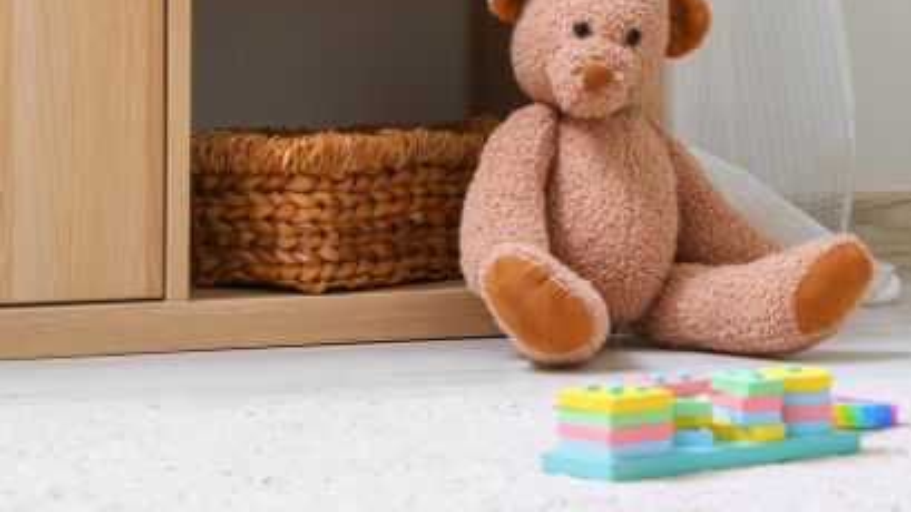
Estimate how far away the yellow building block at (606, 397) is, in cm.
376.8
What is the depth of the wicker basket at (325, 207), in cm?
440.6
